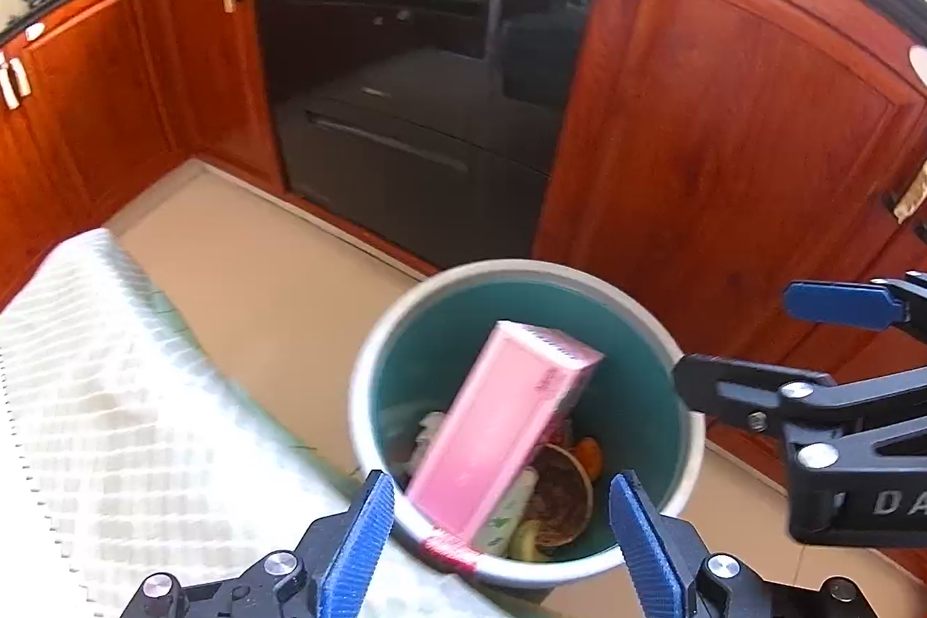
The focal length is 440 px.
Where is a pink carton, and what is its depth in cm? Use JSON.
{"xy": [529, 375], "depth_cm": 20.5}
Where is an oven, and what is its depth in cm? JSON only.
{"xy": [422, 37], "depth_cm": 41.0}
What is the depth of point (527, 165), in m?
0.489
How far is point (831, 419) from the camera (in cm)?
7.4
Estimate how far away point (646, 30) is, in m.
0.292
